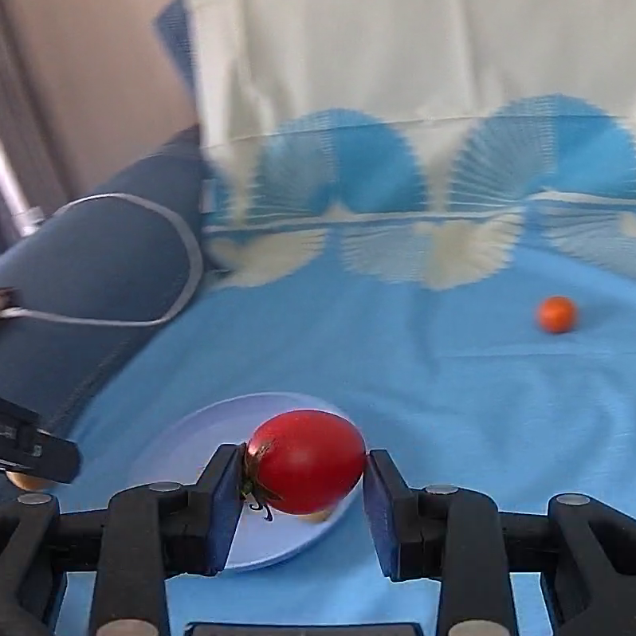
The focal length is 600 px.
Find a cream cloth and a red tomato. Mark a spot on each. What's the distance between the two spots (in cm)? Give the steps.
Cream cloth: at (551, 44), depth ≈ 65.8 cm
Red tomato: at (308, 462), depth ≈ 12.7 cm
Offset in the image plane ≈ 49.7 cm
Depth offset = 65.8 - 12.7 = 53.1 cm
Total distance = √(offset in the image plane² + depth offset²) = √(49.7² + 53.1²) = 72.7 cm
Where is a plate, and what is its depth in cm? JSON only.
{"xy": [184, 434], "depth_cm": 54.7}
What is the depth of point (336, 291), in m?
0.739
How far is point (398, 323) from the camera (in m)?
0.646
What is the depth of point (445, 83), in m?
0.730
